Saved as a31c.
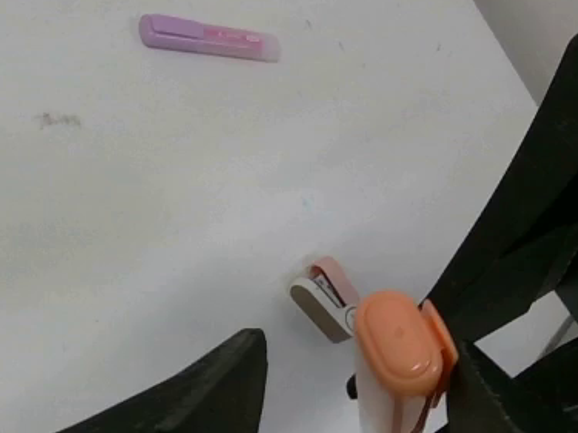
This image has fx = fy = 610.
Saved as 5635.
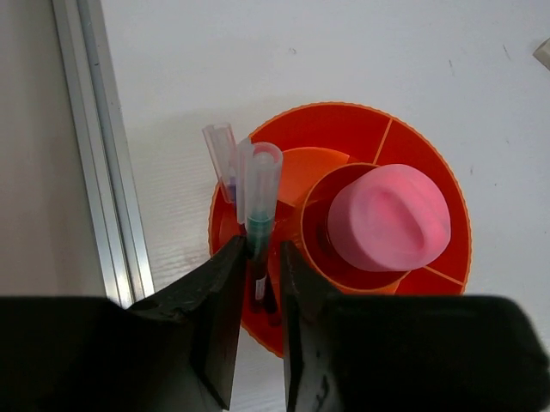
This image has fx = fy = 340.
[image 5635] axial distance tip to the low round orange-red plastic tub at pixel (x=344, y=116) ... 9 centimeters
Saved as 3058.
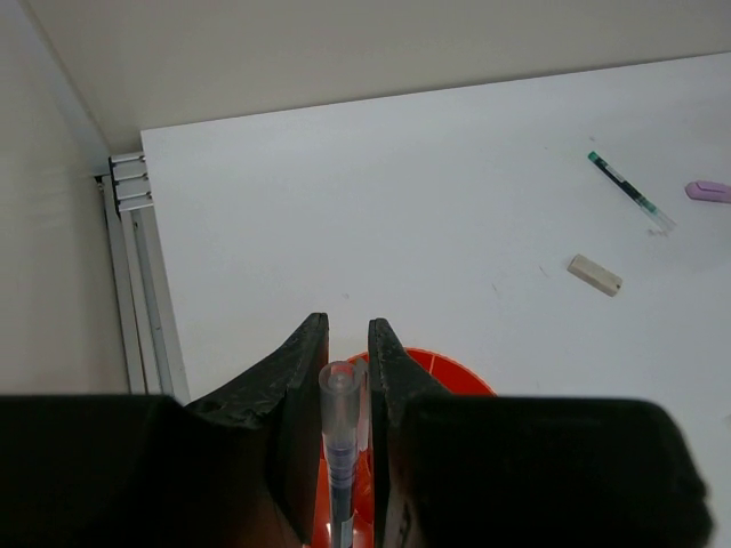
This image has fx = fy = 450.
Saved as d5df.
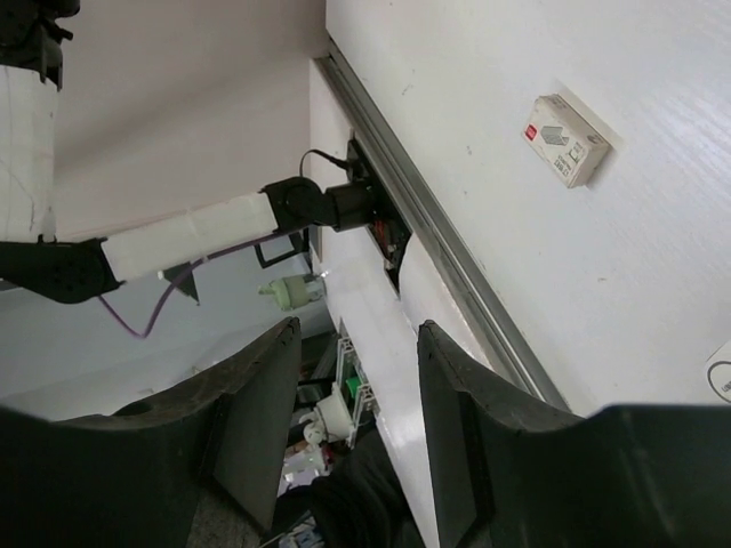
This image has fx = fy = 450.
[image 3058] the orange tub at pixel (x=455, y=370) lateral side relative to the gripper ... right
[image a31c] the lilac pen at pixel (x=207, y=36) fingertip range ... 41 centimeters
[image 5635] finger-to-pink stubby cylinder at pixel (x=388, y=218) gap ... 6 centimeters
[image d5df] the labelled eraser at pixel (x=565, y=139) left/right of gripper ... right
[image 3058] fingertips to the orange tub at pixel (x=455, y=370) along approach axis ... 6 centimeters
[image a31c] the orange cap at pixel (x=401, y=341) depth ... 12 centimeters
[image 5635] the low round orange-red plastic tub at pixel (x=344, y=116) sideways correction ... 5 centimeters right
